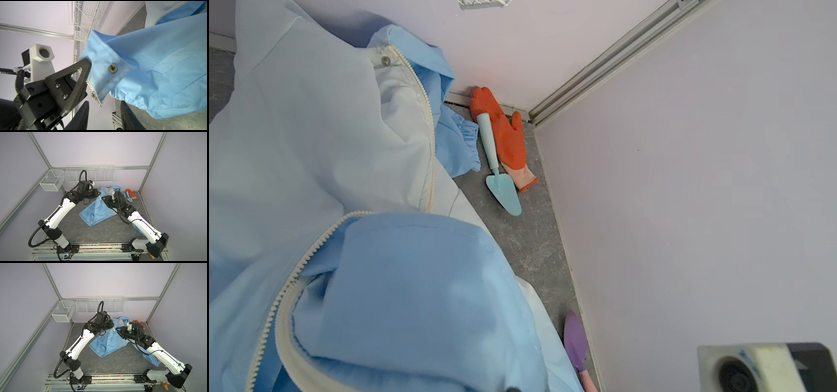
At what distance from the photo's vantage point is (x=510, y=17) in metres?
0.561

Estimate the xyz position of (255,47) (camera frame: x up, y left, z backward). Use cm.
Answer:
(14.5, 27.9, -32.6)

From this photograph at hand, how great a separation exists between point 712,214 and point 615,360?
353 millimetres

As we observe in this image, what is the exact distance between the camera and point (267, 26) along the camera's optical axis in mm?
330

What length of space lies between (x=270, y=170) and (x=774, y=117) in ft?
2.260

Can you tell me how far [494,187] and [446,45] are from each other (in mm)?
245

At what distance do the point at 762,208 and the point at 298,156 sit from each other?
25.94 inches

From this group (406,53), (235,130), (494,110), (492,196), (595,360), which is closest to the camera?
(235,130)

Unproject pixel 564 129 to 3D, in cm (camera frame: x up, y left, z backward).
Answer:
(14.4, -9.1, -80.7)

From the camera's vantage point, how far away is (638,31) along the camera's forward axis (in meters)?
0.669

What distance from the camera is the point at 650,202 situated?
67.8 centimetres

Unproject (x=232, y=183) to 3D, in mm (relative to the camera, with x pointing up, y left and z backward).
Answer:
(12, 296, -305)

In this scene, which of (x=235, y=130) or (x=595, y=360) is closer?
(x=235, y=130)

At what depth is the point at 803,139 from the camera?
535mm

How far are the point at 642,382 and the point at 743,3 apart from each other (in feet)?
2.173

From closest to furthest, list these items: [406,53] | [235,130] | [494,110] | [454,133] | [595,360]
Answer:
[235,130]
[406,53]
[454,133]
[494,110]
[595,360]

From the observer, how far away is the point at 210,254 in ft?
0.936

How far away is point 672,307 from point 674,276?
0.186ft

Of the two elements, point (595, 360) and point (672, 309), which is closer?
point (672, 309)

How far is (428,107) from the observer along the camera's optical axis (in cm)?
39.9

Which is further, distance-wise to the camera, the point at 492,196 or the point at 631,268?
the point at 631,268

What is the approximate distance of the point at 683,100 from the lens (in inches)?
25.10

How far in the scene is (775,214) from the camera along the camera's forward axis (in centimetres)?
55.4
